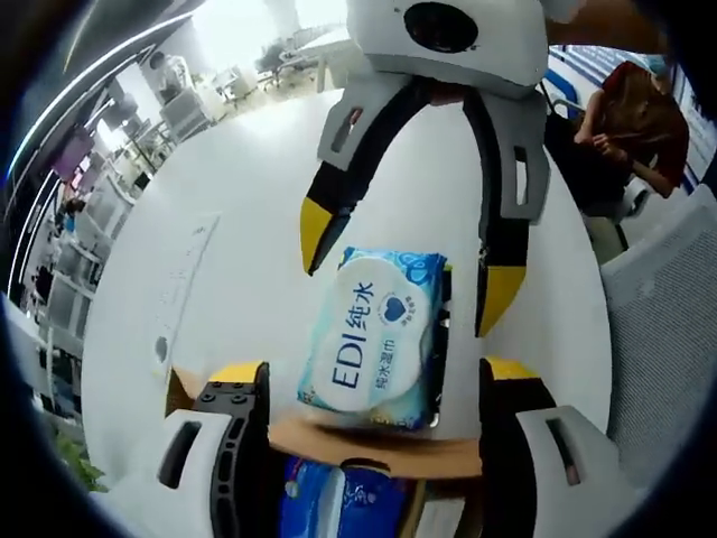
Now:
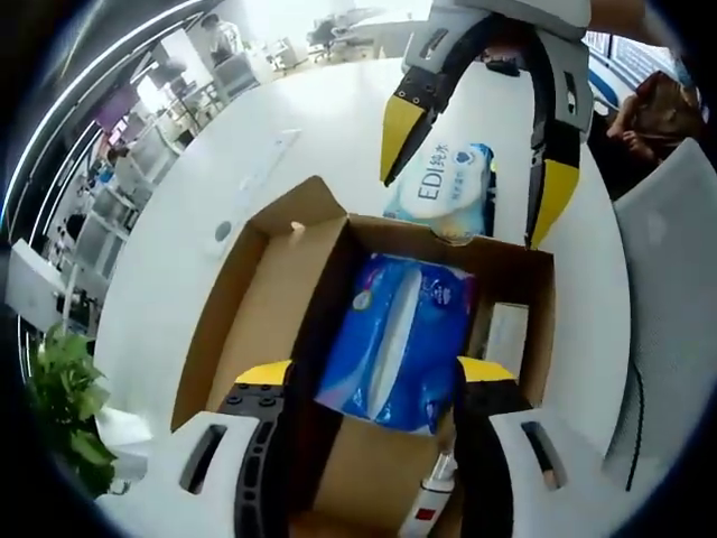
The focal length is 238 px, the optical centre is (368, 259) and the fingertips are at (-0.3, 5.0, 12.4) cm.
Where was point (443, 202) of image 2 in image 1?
[364, 392]
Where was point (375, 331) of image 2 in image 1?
[308, 519]
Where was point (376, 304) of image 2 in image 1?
[304, 498]
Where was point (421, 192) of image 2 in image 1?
[337, 375]
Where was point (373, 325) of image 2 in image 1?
[305, 516]
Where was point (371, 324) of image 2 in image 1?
[303, 515]
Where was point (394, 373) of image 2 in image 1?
out of view
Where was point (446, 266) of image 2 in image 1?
[373, 462]
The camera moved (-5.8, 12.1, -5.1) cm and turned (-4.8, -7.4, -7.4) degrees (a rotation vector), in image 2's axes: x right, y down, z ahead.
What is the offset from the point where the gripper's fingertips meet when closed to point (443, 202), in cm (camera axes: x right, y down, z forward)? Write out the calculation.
In image 1: (364, 392)
Lens distortion: too large to triangulate
Depth ≈ 19.0 cm
Right of the camera ≈ 6.3 cm
Down from the camera ≈ -4.9 cm
From the fingertips = (right, down, depth) - fingertips = (6.3, -4.9, 19.0) - (-0.3, 5.0, 12.4) = (6.6, -9.9, 6.6) cm
Would the fingertips close on that exact spot? no
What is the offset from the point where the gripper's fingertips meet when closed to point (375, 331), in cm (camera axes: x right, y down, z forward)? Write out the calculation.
In image 1: (308, 519)
Lens distortion: too large to triangulate
Depth ≈ 15.9 cm
Right of the camera = (x - centre x) × depth / focal length = (375 - 368) × 15.9 / 238 = 0.5 cm
Down from the camera = (y - centre y) × depth / focal length = (331 - 259) × 15.9 / 238 = 4.8 cm
From the fingertips = (right, down, depth) - fingertips = (0.5, 4.8, 15.9) - (-0.3, 5.0, 12.4) = (0.8, -0.2, 3.5) cm
Would the fingertips close on that exact spot? no
